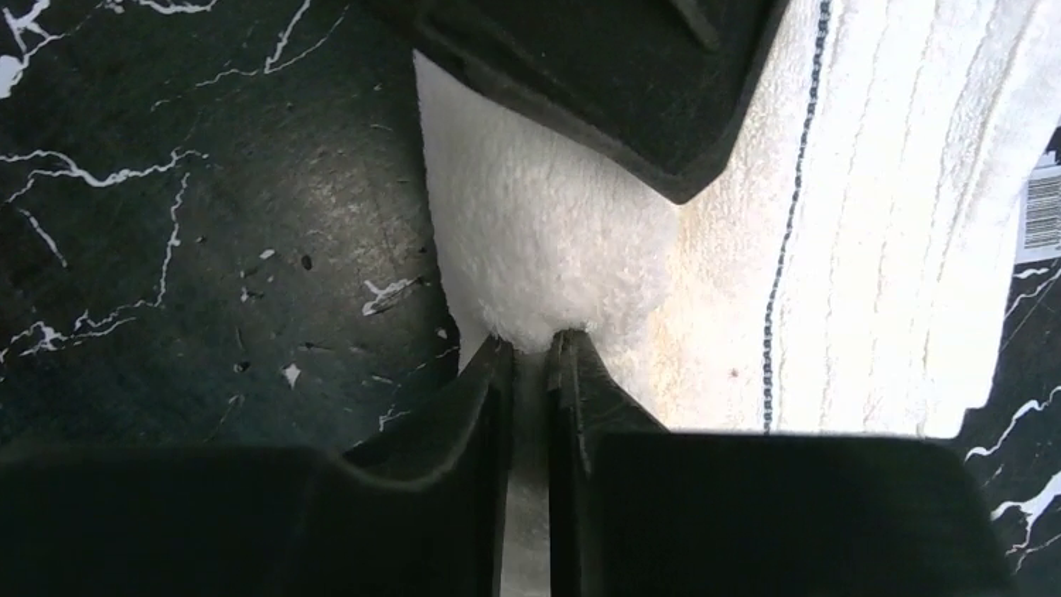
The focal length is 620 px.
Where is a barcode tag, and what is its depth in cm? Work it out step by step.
Pixel: (1050, 210)
Edges: (1045, 259), (1054, 166)
Apparent size = sqrt((1054 - 1045)^2 + (259 - 166)^2) = 93 px
Real size: about 3.0 cm
Depth = focal length * real size / apparent size = 620 * 3.0 / 93 = 20.0 cm
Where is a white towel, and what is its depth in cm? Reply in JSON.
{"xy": [966, 4], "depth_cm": 16.2}
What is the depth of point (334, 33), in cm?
15.0
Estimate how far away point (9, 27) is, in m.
0.140
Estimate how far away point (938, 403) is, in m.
0.196
